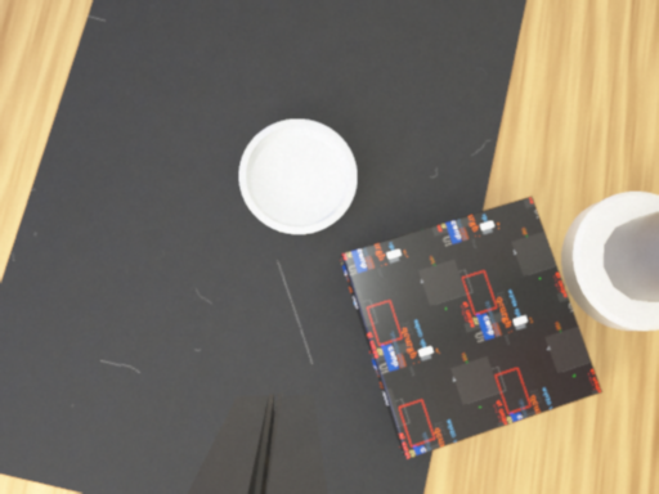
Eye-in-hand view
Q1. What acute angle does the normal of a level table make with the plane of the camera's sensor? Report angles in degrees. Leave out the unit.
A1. 81

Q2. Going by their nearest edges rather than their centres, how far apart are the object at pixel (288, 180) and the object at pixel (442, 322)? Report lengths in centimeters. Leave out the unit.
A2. 2.0

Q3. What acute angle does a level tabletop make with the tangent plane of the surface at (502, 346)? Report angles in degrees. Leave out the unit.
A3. 0

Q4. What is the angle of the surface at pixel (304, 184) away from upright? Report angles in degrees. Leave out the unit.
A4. 90

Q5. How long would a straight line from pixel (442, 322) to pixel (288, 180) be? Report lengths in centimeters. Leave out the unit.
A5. 13.3

